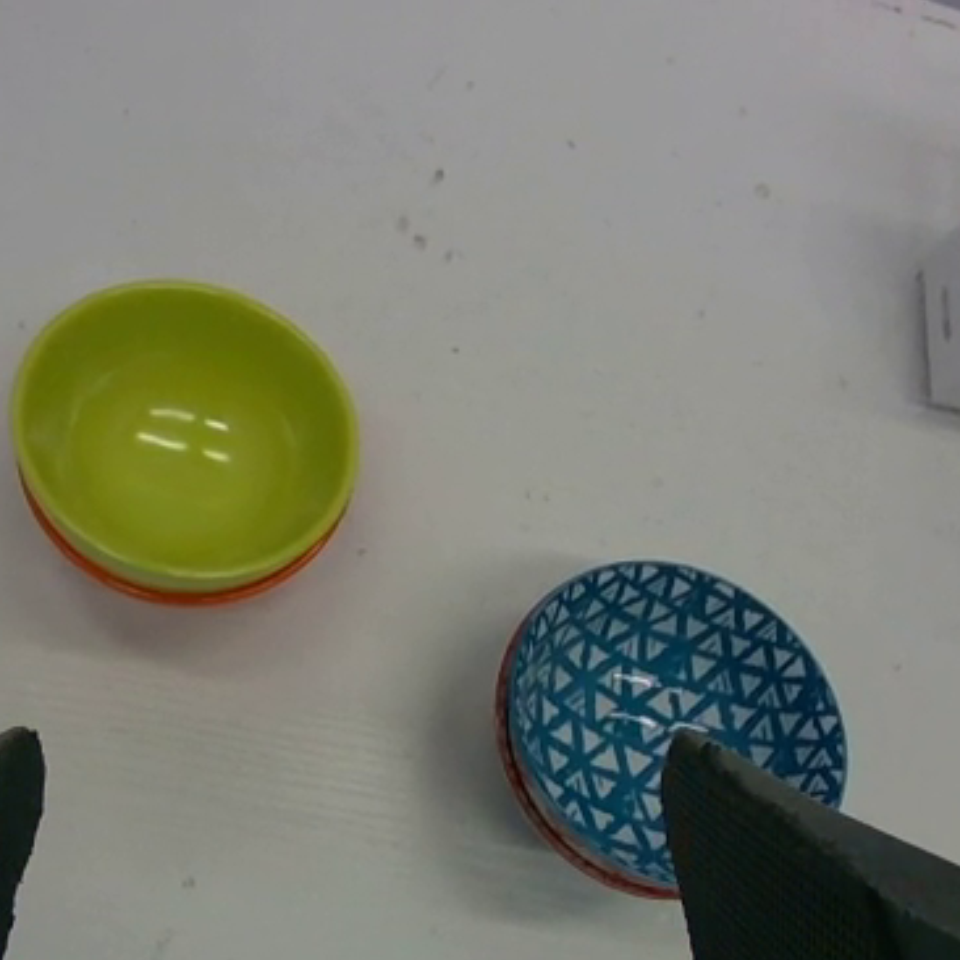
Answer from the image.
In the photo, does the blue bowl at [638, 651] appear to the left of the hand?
no
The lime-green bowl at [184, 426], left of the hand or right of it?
It's left for the lime-green bowl at [184, 426].
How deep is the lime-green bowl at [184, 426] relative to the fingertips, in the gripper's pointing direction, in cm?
Approx. 22.3 cm.
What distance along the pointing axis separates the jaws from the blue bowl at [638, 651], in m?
That'd be 0.170 m.
